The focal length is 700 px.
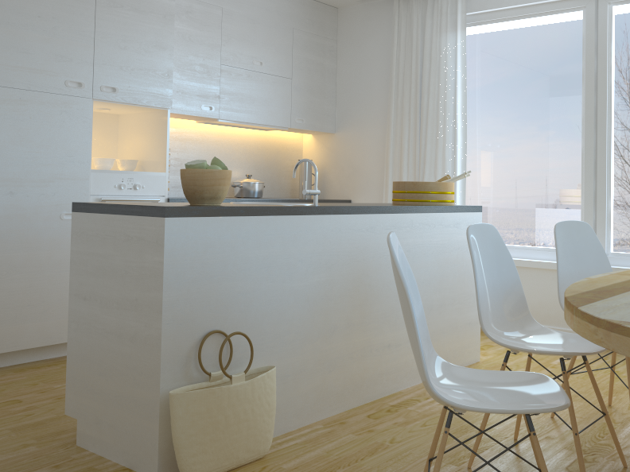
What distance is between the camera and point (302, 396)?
123 inches

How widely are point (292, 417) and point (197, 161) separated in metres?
1.16

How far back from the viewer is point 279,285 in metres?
2.96

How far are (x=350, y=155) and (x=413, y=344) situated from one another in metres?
4.45

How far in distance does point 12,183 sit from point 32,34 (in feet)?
2.77

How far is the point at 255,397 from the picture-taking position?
106 inches

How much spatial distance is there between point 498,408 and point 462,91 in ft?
13.1

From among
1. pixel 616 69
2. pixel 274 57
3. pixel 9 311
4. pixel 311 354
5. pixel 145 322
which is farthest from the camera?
pixel 274 57

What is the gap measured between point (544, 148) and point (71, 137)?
3.32 meters

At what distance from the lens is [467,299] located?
13.8 ft

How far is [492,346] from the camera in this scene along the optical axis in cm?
478

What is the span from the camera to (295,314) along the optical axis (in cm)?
304

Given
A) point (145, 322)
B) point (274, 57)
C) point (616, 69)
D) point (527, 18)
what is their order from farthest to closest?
point (274, 57), point (527, 18), point (616, 69), point (145, 322)

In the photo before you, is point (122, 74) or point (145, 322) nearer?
point (145, 322)

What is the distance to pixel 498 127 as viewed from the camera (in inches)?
213

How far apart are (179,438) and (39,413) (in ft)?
3.63

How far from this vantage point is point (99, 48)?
4.25m

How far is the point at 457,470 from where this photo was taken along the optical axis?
2.66 metres

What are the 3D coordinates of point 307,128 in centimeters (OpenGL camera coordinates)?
(-7, 93, -605)

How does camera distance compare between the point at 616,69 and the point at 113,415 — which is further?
the point at 616,69

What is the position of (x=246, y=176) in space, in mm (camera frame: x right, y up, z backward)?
(-572, 500, -5849)

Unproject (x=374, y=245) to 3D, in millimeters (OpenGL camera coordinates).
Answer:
(290, -47, -3461)

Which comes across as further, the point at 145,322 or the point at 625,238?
the point at 625,238
